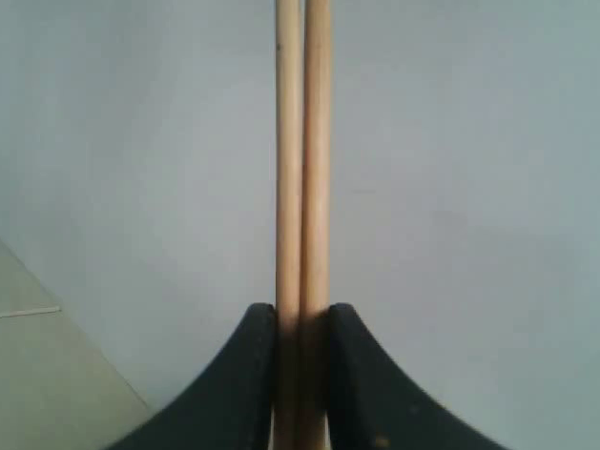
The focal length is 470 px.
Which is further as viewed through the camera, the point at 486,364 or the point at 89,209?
the point at 89,209

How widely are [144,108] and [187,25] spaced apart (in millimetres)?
128

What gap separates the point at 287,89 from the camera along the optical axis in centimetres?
11.2

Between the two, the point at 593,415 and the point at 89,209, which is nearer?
the point at 593,415

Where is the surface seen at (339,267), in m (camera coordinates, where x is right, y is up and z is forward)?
(0.034, -0.037, 0.415)

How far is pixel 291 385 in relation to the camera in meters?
0.11

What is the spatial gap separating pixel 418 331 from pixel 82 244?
22.00 inches

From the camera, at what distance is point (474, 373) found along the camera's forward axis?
0.34m

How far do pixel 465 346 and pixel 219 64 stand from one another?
1.256ft

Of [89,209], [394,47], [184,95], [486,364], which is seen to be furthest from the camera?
[89,209]

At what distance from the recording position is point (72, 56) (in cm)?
74.5

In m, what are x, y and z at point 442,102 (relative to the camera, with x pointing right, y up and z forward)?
(0.107, 0.092, 0.353)

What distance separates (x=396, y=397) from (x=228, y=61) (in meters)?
0.49

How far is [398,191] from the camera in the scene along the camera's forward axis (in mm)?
376

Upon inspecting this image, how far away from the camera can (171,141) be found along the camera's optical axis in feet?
1.92

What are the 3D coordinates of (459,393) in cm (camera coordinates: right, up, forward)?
(11.5, -12.1, 34.8)

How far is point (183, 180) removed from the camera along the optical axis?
56.9cm

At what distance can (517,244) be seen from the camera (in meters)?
0.32

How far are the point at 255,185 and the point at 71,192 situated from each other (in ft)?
1.34

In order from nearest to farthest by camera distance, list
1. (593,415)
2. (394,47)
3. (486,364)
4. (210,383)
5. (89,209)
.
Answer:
(210,383)
(593,415)
(486,364)
(394,47)
(89,209)

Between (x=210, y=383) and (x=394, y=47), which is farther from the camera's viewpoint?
(x=394, y=47)

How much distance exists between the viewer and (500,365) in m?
0.33

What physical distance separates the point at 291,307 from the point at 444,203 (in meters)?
0.27
